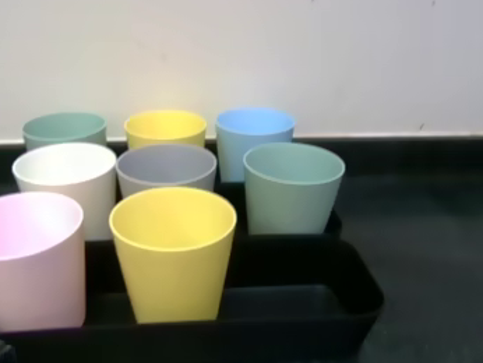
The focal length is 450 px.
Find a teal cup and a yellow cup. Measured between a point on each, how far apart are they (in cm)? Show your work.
Teal cup: at (295, 171), depth ≈ 36.2 cm
Yellow cup: at (173, 222), depth ≈ 31.0 cm
Gap across the image ≈ 10.2 cm
Depth gap = 36.2 - 31.0 = 5.2 cm
Distance = sqrt(gap across the image^2 + depth gap^2) = sqrt(10.2^2 + 5.2^2) = 11.4 cm
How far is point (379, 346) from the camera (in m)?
0.298
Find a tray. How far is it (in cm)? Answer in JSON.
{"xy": [300, 296], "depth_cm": 33.5}
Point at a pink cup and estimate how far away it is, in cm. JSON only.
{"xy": [16, 282], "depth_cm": 24.5}
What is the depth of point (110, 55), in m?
0.433
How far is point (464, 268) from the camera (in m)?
0.373
